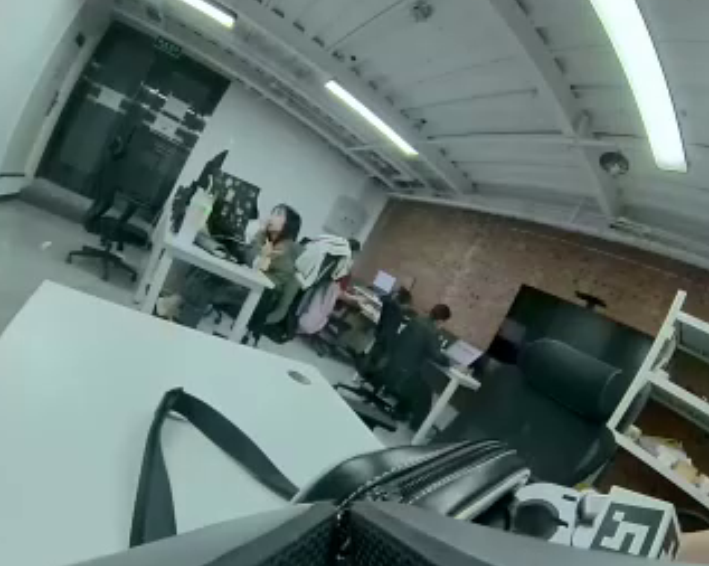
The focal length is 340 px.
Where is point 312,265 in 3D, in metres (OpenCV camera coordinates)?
(-0.275, -0.120, 2.206)

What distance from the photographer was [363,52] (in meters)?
2.919

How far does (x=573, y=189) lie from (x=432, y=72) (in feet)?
5.721

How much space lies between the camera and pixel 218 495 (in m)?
0.263

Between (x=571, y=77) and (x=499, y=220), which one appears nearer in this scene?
(x=571, y=77)

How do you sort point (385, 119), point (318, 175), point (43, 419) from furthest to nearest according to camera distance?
point (318, 175) > point (385, 119) > point (43, 419)

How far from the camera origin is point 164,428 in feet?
1.014

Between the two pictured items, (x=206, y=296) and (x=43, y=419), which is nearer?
(x=43, y=419)

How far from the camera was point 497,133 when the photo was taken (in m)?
3.050

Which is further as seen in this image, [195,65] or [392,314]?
[195,65]

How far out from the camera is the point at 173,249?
146.2cm

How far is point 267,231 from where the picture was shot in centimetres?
213.7

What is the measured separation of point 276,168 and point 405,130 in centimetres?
181.7

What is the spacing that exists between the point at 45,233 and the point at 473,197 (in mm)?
4800

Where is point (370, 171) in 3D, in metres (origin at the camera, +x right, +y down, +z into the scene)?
(0.238, -1.671, 5.024)

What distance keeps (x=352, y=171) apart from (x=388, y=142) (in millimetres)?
774

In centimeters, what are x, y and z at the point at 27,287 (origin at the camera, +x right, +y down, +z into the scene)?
(-213.3, -5.8, 169.1)

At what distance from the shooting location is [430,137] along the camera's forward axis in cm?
380.3

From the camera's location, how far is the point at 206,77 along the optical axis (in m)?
4.002

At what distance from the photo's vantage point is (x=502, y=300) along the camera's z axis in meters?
3.387

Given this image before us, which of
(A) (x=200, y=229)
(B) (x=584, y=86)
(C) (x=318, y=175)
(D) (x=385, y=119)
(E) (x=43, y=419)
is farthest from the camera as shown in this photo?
(C) (x=318, y=175)

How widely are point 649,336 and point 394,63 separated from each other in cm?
298.0

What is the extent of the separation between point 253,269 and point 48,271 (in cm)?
175.8
